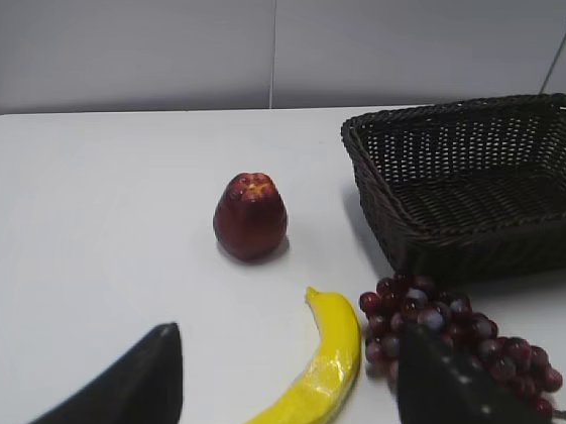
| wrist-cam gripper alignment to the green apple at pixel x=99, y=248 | not in the image |
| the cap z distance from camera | cap not found |
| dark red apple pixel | x=250, y=214 |
